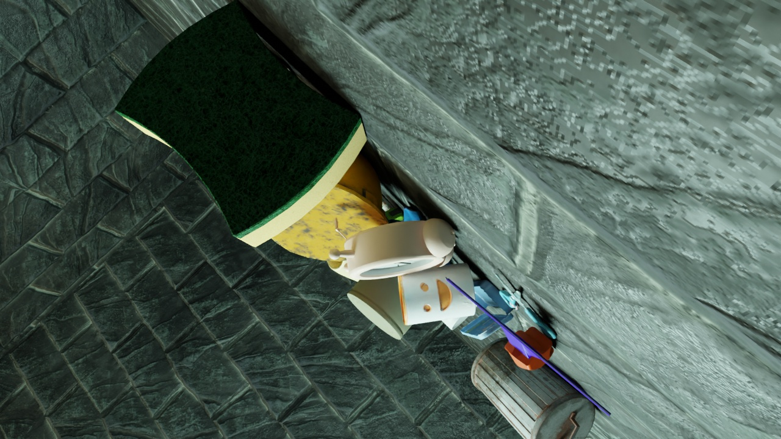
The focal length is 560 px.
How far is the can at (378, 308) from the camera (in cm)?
99.9
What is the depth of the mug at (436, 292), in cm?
83.6
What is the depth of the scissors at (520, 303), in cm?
72.9
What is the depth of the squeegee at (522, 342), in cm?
75.4
